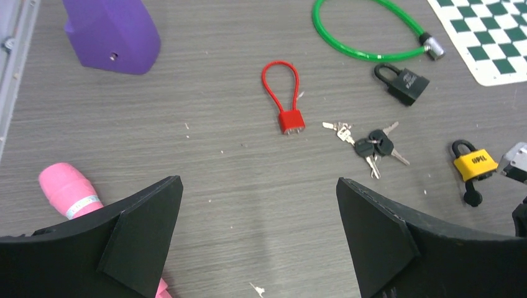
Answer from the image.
<question>In the camera image, the key near (365, 147) is absent from which side of the pink cylinder near (68, 189): left or right?</question>
<answer>left</answer>
<question>Would at least one of these be false in the camera view: 'the key near (365, 147) is right of the gripper', 'the gripper is left of the key near (365, 147)'?</question>
<answer>no</answer>
<question>After mirroring the image left-to-right, would the black padlock near (407, 87) sit to the left or right of the pink cylinder near (68, 189)?</question>
<answer>left</answer>
